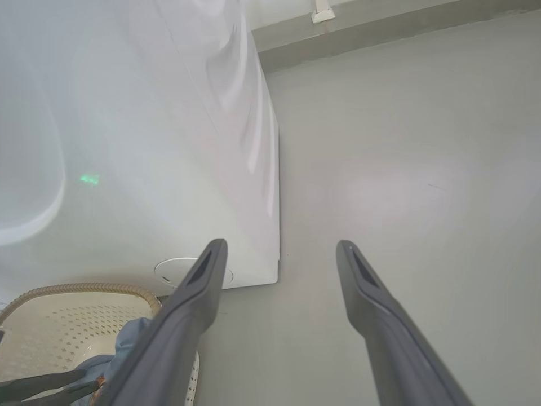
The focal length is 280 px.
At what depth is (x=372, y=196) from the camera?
46.8cm

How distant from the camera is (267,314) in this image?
40.0 centimetres

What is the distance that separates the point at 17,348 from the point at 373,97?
799mm

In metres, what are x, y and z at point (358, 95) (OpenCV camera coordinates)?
(0.208, -0.254, 0.647)

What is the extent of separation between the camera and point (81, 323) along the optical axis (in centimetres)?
44.5

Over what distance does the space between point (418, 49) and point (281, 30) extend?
0.391 meters

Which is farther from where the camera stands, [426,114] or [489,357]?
[426,114]

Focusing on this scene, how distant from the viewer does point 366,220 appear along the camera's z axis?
0.445 meters

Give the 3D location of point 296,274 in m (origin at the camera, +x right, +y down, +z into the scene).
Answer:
(0.040, 0.112, 0.425)

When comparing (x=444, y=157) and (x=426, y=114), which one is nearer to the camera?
(x=444, y=157)

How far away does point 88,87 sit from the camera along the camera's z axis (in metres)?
0.170

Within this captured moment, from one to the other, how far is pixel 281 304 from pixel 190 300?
0.349 m

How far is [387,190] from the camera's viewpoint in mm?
467

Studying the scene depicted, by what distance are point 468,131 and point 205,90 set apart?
0.482 meters

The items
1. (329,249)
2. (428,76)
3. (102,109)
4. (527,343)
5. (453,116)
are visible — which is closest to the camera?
(102,109)

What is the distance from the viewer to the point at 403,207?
1.436 ft

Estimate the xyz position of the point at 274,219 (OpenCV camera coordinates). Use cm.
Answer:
(0.7, 2.7, 45.6)

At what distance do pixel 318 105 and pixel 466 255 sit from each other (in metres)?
0.458

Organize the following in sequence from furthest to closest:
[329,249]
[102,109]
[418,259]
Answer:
[329,249] → [418,259] → [102,109]

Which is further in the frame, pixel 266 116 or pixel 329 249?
pixel 266 116

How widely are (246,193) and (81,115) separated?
18.5 centimetres

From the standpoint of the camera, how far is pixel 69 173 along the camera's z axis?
9.12 inches

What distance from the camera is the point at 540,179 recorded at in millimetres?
394
